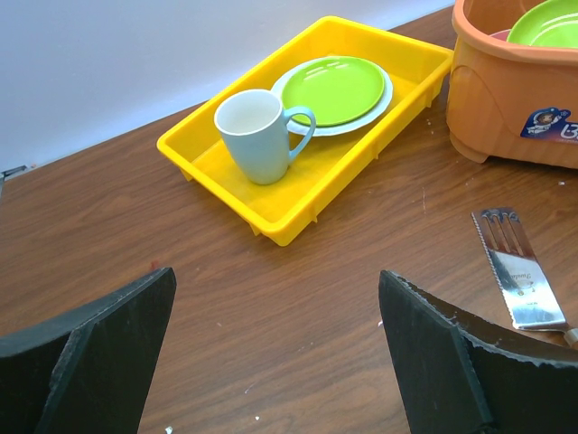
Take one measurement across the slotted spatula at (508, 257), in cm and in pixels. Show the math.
True span ≈ 14.0 cm
Edges: (483, 210), (547, 330)
Apparent span = sqrt((547 - 483)^2 + (330 - 210)^2) = 136 px
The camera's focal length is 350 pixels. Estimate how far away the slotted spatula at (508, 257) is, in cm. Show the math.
Depth = focal length * true span / apparent span = 350 * 14.0 / 136 = 36.0 cm
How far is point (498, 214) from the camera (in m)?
0.400
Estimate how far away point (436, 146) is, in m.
0.472
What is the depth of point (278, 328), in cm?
37.2
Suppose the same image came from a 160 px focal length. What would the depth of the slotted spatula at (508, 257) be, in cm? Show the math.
Depth = focal length * true span / apparent span = 160 * 14.0 / 136 = 16.5 cm
